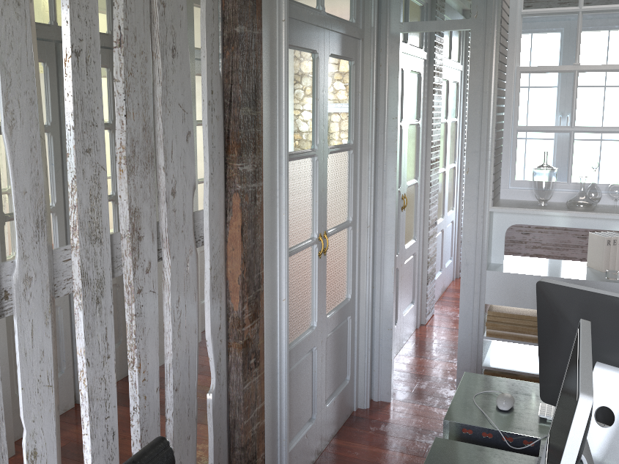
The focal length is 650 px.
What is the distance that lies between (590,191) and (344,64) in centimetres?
146

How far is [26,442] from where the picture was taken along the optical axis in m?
1.47

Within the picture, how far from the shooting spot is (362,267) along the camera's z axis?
12.0 ft

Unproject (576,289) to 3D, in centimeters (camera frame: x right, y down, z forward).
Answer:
(77, 16, 188)

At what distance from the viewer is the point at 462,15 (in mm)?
3403

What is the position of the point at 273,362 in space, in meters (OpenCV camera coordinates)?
(-0.14, 0.51, 2.58)

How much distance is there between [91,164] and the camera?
158cm

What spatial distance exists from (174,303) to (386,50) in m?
2.14

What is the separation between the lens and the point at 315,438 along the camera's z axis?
3221mm

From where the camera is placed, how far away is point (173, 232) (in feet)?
6.36

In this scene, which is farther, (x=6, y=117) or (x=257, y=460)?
(x=257, y=460)

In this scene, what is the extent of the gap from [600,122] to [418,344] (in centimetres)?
209

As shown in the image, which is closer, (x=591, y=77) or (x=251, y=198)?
(x=251, y=198)

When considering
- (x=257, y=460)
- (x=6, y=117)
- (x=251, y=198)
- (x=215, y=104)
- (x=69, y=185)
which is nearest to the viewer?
(x=6, y=117)

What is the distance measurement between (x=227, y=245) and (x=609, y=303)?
3.98 ft

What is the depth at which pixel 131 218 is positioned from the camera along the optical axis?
1.75 metres

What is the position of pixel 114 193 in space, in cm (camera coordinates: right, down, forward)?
(-120, -24, 398)

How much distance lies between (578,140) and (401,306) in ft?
5.64

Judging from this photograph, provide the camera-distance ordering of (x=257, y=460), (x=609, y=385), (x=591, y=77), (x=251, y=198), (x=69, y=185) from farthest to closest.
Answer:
(x=591, y=77), (x=257, y=460), (x=251, y=198), (x=609, y=385), (x=69, y=185)

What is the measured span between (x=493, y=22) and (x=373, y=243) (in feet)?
4.44

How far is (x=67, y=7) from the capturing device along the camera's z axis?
4.82 ft

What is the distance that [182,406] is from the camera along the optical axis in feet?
6.78

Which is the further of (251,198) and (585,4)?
(585,4)
